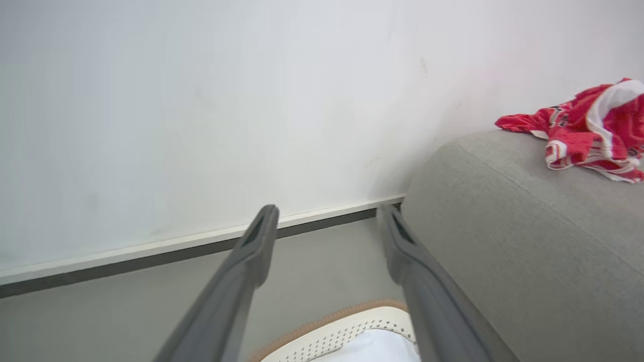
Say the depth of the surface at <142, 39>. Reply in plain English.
From where the picture was taken, the surface at <142, 39> is about 31.5 centimeters away.
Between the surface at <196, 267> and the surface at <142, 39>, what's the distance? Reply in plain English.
The estimated distance from the surface at <142, 39> to the surface at <196, 267> is 45.6 centimeters.
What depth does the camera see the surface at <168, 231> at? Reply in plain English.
The z-distance from the camera to the surface at <168, 231> is 51.7 centimeters.
